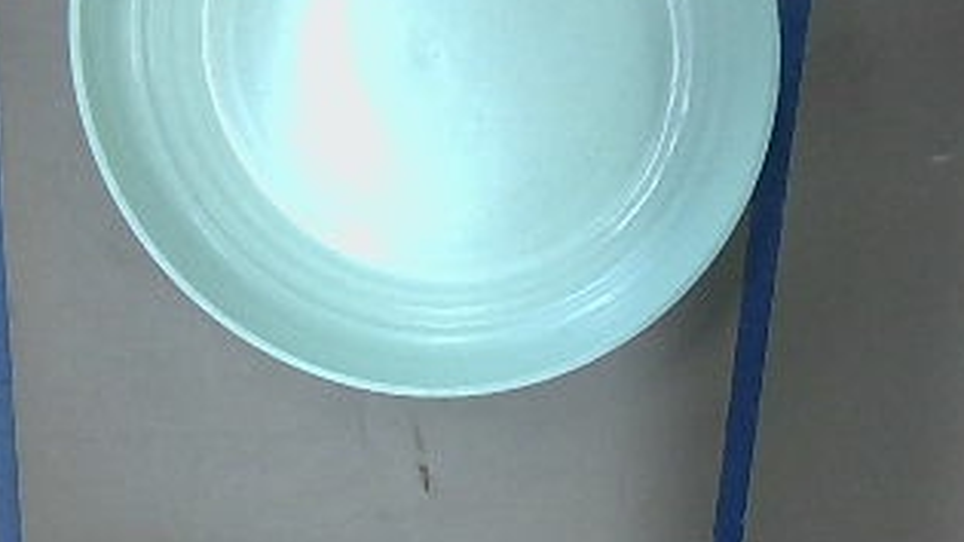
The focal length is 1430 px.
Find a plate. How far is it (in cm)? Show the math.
Position in the image: (426, 13)
Edges: (71, 36), (775, 36)
Span in the image = 775 − 71 = 704 px
True span ≈ 19.6 cm
Distance = focal length × true span / span in the image = 1430 × 19.6 / 704 = 39.8 cm
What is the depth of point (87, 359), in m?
0.457
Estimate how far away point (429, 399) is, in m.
0.463
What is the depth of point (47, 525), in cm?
47.6
